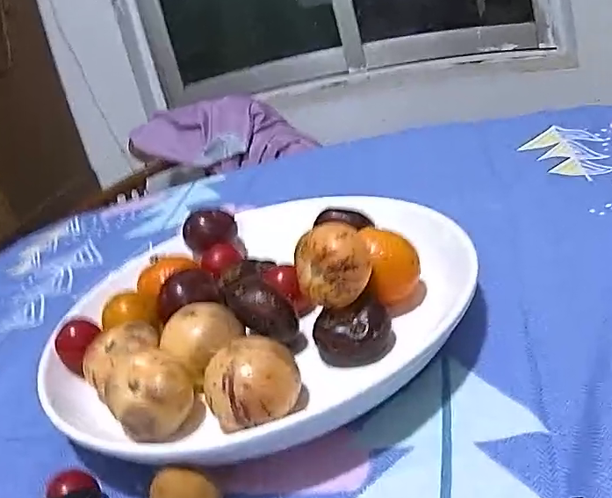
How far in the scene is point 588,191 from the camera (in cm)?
40.0

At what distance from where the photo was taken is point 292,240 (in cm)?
40.0

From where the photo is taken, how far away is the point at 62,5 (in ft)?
4.401

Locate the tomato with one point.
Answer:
[72, 484]

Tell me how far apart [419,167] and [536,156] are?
11.5cm

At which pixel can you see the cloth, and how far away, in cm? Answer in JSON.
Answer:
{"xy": [553, 370], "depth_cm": 23.1}

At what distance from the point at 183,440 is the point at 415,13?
142.4 cm

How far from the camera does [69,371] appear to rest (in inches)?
11.60

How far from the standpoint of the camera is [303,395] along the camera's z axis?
249 mm

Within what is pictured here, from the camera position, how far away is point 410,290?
0.927 ft

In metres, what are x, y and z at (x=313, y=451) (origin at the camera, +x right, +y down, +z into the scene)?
(0.003, 0.088, 0.225)

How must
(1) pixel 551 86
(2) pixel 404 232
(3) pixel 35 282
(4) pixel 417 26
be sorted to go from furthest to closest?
(4) pixel 417 26, (1) pixel 551 86, (3) pixel 35 282, (2) pixel 404 232

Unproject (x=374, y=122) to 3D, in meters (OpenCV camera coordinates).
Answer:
(0.178, -0.343, 1.422)

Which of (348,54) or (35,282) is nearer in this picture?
(35,282)

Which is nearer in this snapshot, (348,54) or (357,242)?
(357,242)

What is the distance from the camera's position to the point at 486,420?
215 mm

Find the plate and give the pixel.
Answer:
[421, 317]

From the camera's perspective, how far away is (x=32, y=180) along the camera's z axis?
4.196ft

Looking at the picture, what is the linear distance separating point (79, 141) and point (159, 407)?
4.785 ft

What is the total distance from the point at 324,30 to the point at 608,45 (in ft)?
2.533
